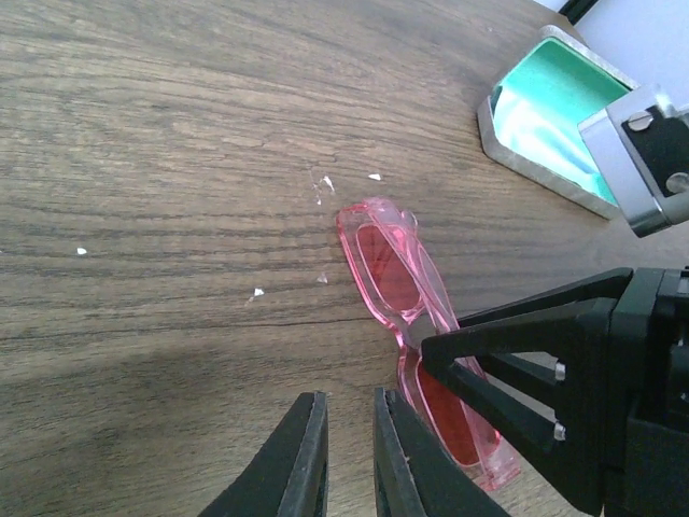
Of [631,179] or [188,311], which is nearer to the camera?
[631,179]

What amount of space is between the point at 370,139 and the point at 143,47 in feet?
0.463

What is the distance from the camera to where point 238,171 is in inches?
8.37

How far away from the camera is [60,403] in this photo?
0.131 meters

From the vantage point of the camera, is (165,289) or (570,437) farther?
(165,289)

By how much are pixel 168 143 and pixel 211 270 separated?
0.070m

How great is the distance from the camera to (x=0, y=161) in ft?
0.524

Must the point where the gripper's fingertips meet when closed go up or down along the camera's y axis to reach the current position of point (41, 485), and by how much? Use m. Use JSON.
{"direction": "down", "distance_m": 0.029}

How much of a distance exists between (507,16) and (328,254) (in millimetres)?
551

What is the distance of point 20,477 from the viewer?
0.118 m

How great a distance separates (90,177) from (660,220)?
0.205 metres

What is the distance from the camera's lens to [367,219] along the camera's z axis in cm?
22.6

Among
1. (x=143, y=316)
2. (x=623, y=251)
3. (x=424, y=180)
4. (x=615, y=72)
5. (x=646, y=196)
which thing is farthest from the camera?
(x=623, y=251)

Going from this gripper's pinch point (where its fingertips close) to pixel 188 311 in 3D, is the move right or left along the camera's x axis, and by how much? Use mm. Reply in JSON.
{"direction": "left", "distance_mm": 63}

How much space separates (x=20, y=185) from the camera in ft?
0.520

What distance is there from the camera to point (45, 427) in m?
0.126

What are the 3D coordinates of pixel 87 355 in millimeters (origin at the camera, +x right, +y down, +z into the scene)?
(-88, 32, 141)

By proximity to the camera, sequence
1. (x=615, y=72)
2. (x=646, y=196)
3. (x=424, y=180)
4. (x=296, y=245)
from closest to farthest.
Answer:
1. (x=646, y=196)
2. (x=296, y=245)
3. (x=424, y=180)
4. (x=615, y=72)

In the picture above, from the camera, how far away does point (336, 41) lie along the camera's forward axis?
1.069 ft

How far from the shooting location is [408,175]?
0.280m

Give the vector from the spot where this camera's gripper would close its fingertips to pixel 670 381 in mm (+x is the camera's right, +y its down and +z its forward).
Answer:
(77, -6, 6)

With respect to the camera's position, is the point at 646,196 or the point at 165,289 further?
the point at 165,289

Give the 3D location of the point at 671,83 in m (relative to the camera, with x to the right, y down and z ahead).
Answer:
(0.503, -0.279, 0.651)

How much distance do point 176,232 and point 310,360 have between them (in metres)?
0.079

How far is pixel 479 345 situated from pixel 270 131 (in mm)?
162

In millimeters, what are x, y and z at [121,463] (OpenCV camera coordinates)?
(-71, 63, 131)

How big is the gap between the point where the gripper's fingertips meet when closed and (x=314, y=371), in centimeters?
8.5
